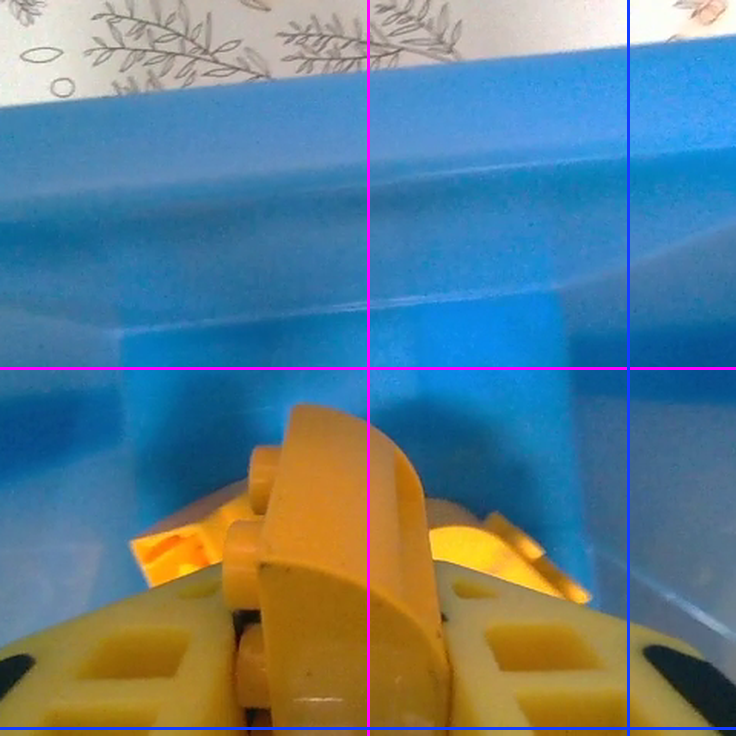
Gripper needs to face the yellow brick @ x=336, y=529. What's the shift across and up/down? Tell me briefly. Shift 0.1 centimeters to the left and 2.8 centimeters up.
